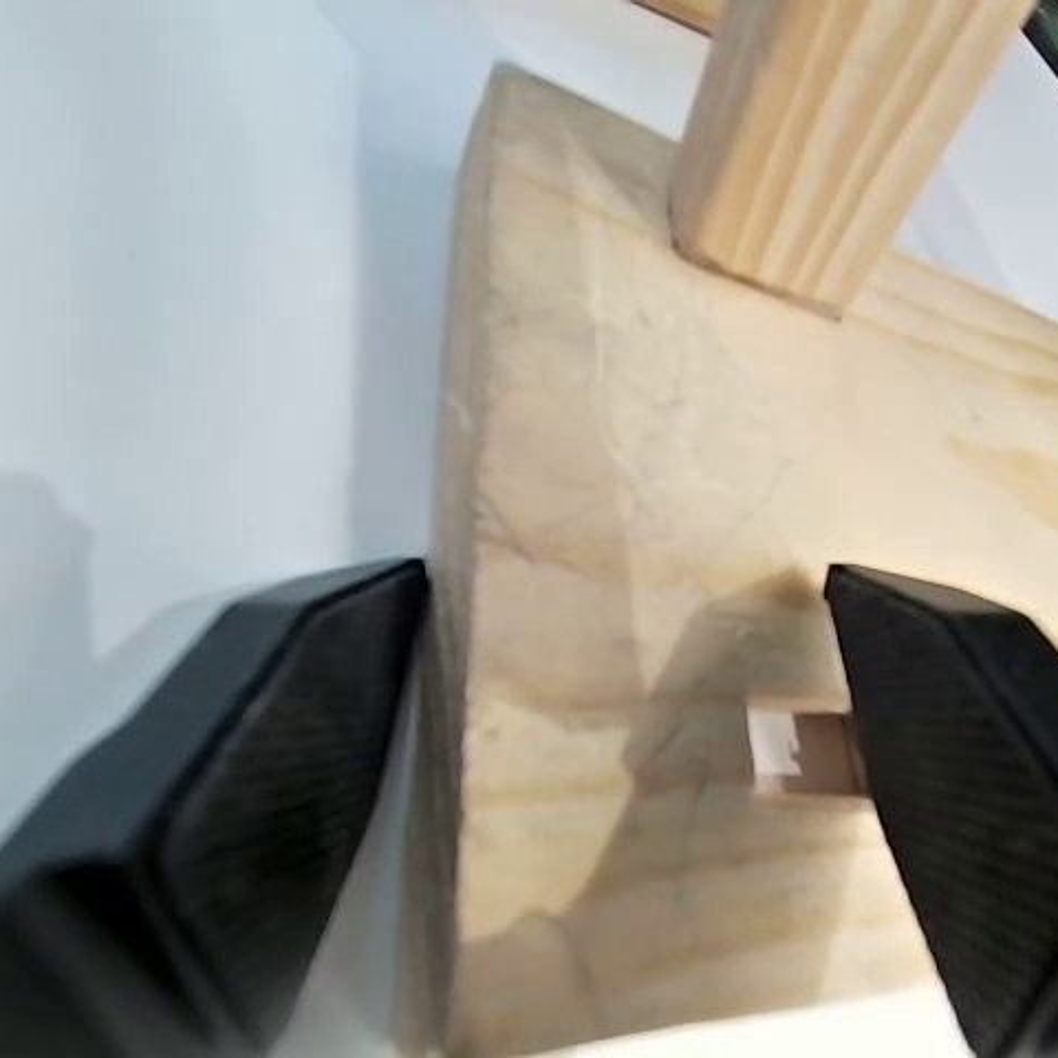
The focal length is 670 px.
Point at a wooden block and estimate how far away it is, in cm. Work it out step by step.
Location: (832, 104)
Endpoints: (714, 42), (930, 171)
Span in pixels = √((930 - 714)² + (171 - 42)²) = 252 px
True span ≈ 4.1 cm
Depth = focal length · true span / span in pixels = 670 · 4.1 / 252 = 10.9 cm
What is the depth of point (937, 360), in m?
0.145
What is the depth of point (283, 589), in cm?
7.5
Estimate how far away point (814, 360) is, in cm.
12.6
